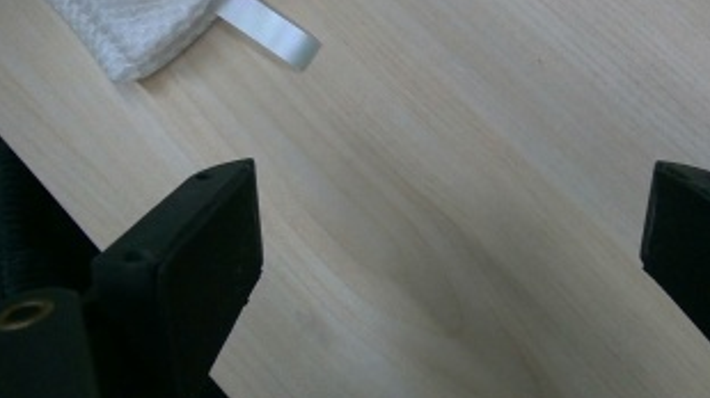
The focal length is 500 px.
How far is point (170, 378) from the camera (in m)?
0.066
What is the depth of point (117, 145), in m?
0.155
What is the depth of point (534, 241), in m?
0.141
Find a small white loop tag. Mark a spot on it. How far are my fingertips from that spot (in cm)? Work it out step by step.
Where the fingertips would meet: at (448, 184), depth: about 11.2 cm
Small white loop tag: at (271, 30), depth: about 15.1 cm
Ahead = object depth - fingertip depth = 15.1 - 11.2 = 3.9 cm
Right of the fingertips: about -5.1 cm
Down from the fingertips: about -4.4 cm
Distance = sqrt(ahead^2 + right^2 + down^2) = sqrt(3.9^2 + (-5.1)^2 + (-4.4)^2) = 7.8 cm
